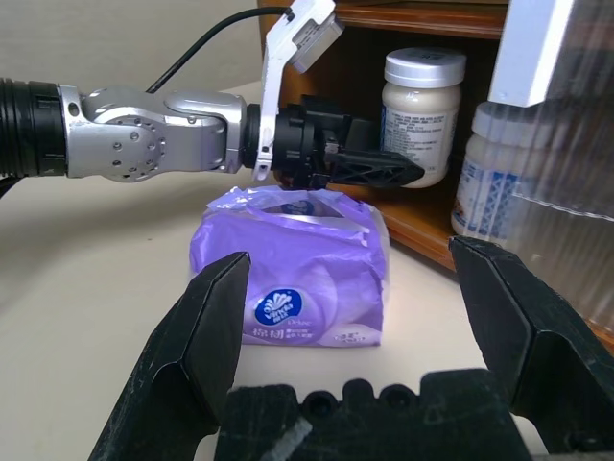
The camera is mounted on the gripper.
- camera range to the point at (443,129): 243 mm
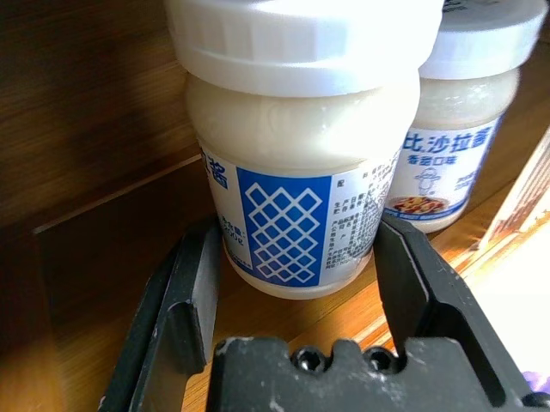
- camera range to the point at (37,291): 153 mm
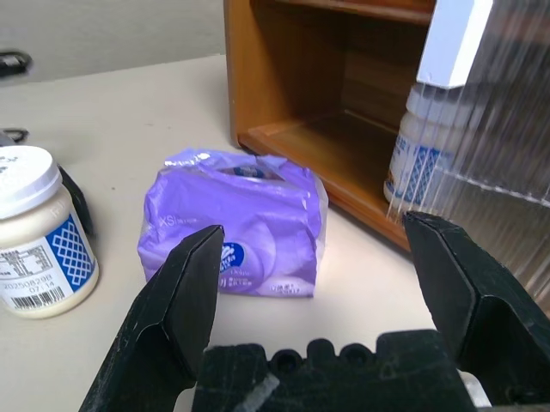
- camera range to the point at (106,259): 231 mm
